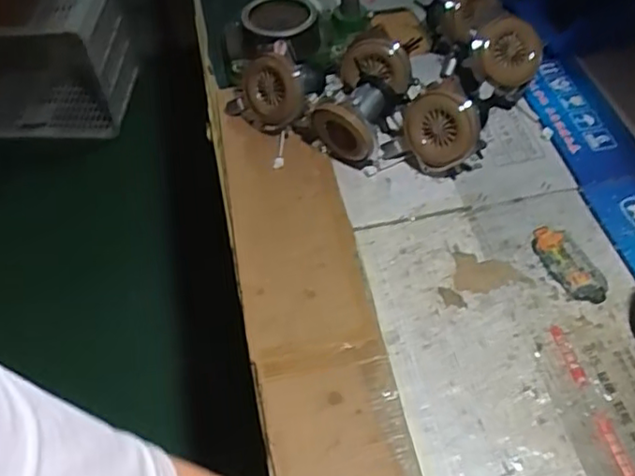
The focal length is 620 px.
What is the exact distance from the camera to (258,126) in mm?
954

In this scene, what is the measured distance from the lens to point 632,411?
25.74 inches

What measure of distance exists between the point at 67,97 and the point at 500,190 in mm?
1692

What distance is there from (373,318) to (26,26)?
1.501 meters

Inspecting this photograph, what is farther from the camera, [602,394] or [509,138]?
[509,138]

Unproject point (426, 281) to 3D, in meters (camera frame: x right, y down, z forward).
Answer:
(0.135, 0.054, 0.771)

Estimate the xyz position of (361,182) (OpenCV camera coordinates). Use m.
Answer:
(0.063, -0.079, 0.878)

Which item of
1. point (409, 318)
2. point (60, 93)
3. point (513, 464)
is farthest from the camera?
point (60, 93)

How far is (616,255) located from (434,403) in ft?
1.029

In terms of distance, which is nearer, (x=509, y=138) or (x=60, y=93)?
(x=509, y=138)

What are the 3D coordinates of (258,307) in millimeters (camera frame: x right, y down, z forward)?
(-72, 85, 767)

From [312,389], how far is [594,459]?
0.296 meters

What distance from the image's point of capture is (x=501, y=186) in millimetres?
854

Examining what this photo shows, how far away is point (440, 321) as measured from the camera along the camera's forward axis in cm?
73.4

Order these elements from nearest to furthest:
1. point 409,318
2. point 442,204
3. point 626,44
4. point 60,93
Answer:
point 409,318 < point 442,204 < point 626,44 < point 60,93

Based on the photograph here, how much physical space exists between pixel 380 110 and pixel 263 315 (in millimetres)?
335

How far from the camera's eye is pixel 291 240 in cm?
83.8

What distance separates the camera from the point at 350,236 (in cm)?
81.6

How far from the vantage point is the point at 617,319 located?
722mm

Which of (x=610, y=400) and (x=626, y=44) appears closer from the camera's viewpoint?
(x=610, y=400)

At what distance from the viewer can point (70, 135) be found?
2080 millimetres

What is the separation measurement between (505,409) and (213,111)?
0.651 meters

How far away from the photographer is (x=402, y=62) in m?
0.911
